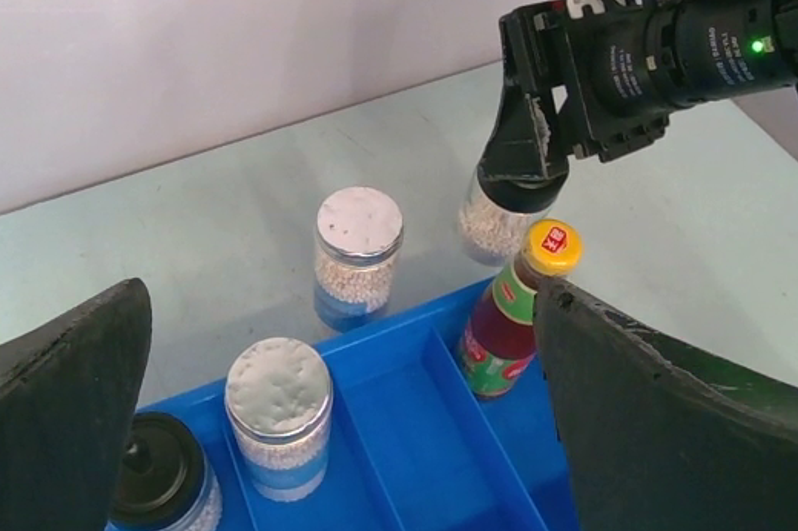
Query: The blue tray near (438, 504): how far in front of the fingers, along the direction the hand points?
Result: 5.7 cm.
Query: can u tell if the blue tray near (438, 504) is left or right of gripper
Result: Right.
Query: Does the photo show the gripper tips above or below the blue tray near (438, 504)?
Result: Above.
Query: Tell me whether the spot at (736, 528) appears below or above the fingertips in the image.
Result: Below.
